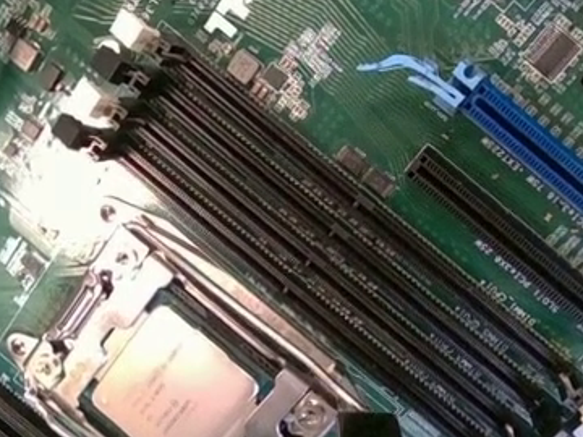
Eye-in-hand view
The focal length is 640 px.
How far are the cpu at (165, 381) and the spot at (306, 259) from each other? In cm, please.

5.6cm

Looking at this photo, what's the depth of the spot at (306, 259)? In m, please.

0.170m

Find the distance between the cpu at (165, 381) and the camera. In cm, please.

18.3cm

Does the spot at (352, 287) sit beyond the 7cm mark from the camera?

Yes

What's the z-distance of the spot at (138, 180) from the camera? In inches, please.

7.1in

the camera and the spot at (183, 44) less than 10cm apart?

No

